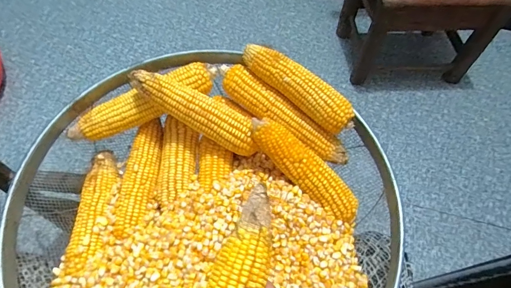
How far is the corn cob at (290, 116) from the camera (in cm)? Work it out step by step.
Edge pixels: (223, 69), (344, 163)
Real size ≈ 24.1 cm
Size in pixels = √((344 − 223)² + (163 − 69)²) = 153 px
Focal length ≈ 340 px
Distance from the camera = focal length × real size / size in pixels = 340 × 24.1 / 153 = 53.6 cm
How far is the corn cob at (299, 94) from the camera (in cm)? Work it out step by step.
Edge pixels: (247, 44), (349, 125)
Real size ≈ 19.8 cm
Size in pixels = √((349 − 247)² + (125 − 44)²) = 130 px
Distance from the camera = focal length × real size / size in pixels = 340 × 19.8 / 130 = 51.8 cm
